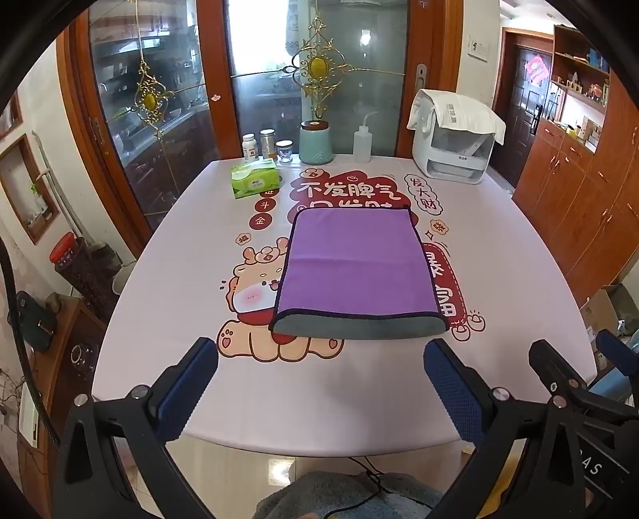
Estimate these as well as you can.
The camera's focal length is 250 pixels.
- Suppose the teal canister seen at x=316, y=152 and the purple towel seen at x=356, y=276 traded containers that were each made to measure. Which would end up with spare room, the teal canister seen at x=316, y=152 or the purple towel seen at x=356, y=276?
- The teal canister
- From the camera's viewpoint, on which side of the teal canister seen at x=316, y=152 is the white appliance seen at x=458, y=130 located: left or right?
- Right
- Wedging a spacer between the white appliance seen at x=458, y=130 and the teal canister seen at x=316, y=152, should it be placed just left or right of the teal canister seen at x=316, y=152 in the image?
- Right
